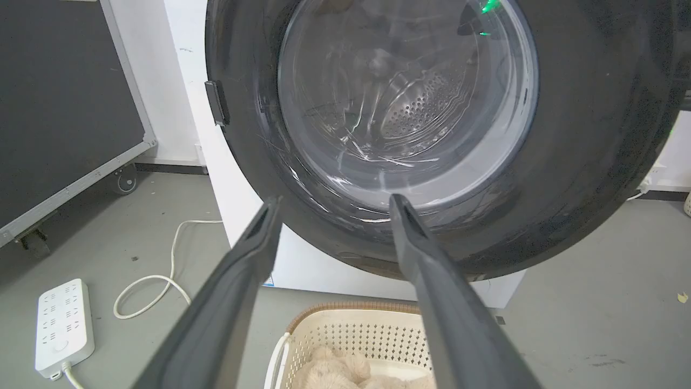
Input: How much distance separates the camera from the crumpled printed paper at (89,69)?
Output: No crumpled printed paper visible
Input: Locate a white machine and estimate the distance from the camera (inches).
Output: (237,216), 20.3 inches
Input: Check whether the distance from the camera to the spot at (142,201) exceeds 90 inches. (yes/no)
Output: No
